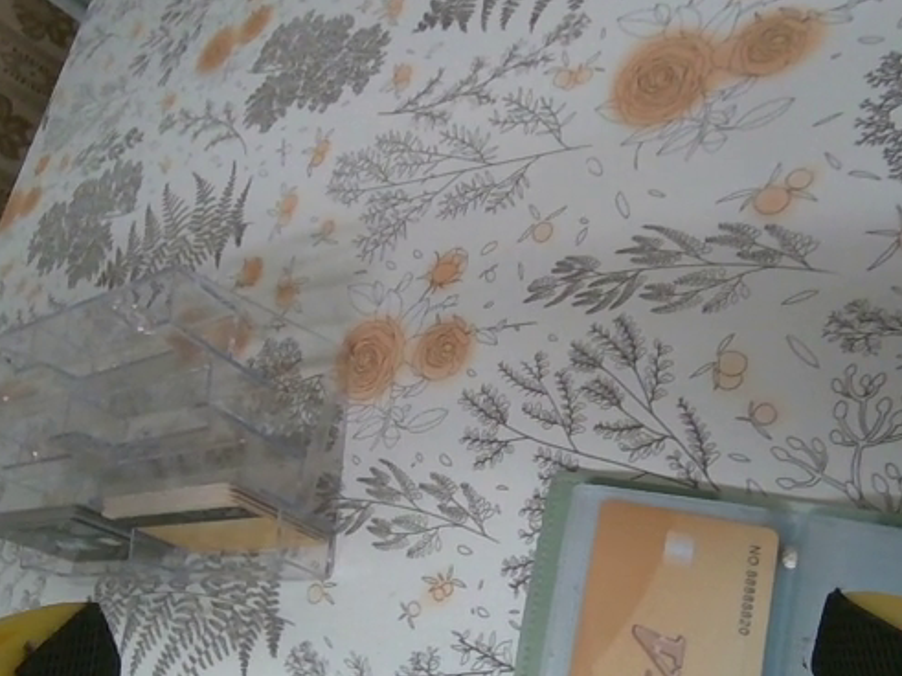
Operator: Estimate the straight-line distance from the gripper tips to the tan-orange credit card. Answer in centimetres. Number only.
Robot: 13.7
